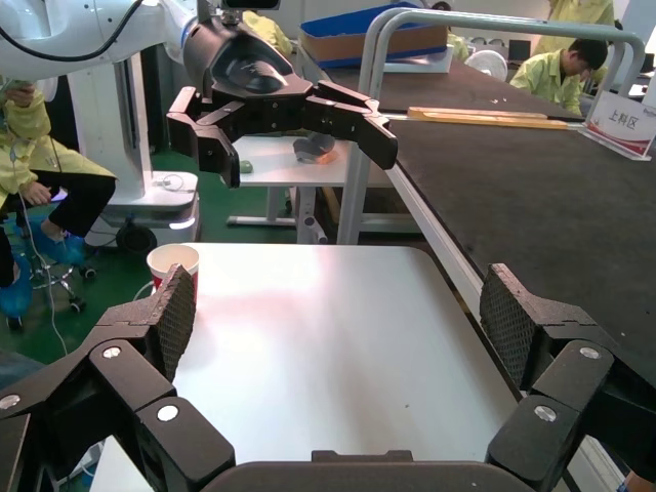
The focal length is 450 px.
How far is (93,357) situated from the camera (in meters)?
0.096

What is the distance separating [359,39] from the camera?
146.6cm

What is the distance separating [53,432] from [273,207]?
246.5cm

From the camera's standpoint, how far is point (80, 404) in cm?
9.0

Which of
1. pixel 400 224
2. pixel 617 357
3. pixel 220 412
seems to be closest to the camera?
pixel 617 357

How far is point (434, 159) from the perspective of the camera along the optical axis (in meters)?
0.873

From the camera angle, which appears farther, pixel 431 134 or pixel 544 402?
pixel 431 134

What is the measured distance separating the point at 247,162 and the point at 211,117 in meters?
1.217

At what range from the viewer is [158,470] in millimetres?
78

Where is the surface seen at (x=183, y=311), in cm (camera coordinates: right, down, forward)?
(-4.5, 2.0, 13.6)

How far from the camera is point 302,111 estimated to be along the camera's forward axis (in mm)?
335

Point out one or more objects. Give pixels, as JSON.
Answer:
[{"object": "paper cup", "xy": [174, 260]}]

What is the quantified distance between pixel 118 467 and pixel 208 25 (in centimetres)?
50.9

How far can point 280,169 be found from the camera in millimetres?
1443

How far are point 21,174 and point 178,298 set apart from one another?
1.711m

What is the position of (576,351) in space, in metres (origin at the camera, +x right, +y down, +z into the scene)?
(0.055, 0.023, 0.102)

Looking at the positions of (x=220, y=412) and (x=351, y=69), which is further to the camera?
(x=351, y=69)

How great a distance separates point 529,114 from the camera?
1182mm
